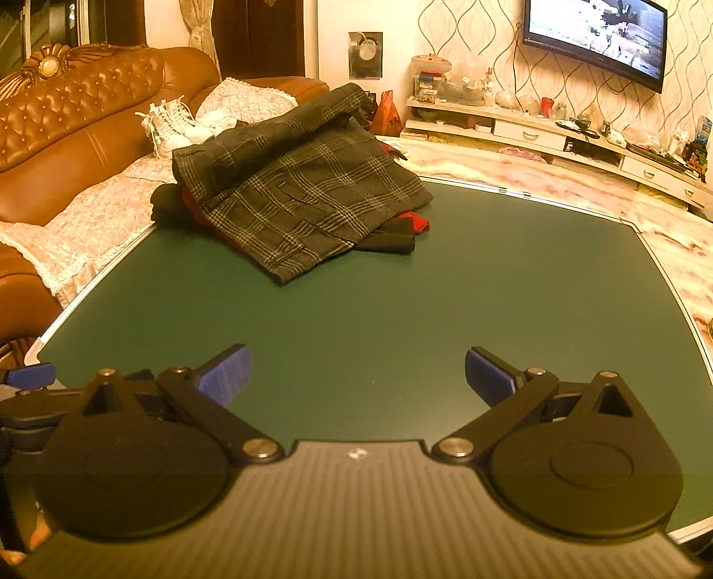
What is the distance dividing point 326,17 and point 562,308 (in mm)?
2707

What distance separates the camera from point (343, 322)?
0.360m

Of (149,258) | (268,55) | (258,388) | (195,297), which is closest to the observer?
(258,388)

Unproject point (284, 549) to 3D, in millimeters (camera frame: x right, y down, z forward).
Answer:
(-10, 38, 32)

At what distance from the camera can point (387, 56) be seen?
2067 mm

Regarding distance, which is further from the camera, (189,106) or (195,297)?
(189,106)

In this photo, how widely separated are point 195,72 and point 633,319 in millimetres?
2253

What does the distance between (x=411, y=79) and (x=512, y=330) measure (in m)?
2.304

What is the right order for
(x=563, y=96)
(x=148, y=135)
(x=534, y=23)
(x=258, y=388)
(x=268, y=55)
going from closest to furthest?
(x=258, y=388) → (x=148, y=135) → (x=534, y=23) → (x=563, y=96) → (x=268, y=55)

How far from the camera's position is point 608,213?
0.582 m

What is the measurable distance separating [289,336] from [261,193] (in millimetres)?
246

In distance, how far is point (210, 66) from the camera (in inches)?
65.97

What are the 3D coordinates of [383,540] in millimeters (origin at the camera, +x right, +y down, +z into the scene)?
(3, 38, 35)

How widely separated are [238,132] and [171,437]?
554mm

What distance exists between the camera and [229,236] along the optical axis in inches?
17.90

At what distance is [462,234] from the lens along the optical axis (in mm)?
491

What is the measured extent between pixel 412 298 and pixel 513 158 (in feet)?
2.122

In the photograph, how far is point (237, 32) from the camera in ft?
8.071

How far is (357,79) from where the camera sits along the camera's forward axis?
2.254m

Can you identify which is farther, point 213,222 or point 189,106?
point 189,106

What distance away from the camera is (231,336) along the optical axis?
0.342 metres

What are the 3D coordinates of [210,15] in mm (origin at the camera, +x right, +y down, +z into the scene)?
(-1415, -2413, 2136)

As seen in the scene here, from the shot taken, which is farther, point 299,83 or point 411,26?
point 411,26
